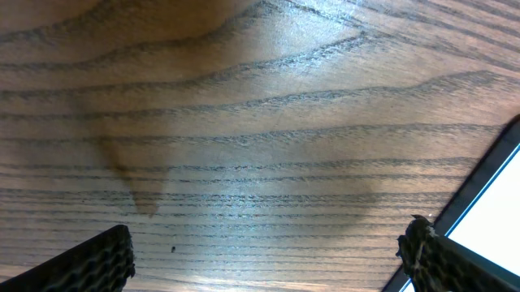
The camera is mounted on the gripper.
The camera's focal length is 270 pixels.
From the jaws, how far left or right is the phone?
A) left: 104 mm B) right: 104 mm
B) right: 104 mm
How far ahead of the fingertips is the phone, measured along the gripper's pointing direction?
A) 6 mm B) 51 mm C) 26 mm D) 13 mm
C) 26 mm
